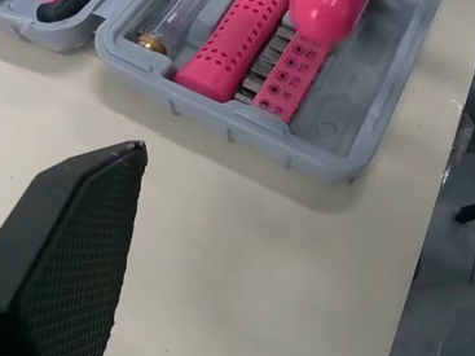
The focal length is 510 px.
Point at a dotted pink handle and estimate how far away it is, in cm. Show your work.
Location: (249, 25)
Edges: (232, 4), (272, 36)
Apparent span = sqrt((272 - 232)^2 + (36 - 4)^2) = 51 px
Real span: about 2.2 cm
Depth = focal length * real span / apparent span = 510 * 2.2 / 51 = 22.0 cm
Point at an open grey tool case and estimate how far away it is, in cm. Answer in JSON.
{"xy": [294, 143], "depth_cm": 18.5}
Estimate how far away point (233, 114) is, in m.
0.190
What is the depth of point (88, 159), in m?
0.081
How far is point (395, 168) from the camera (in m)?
0.203
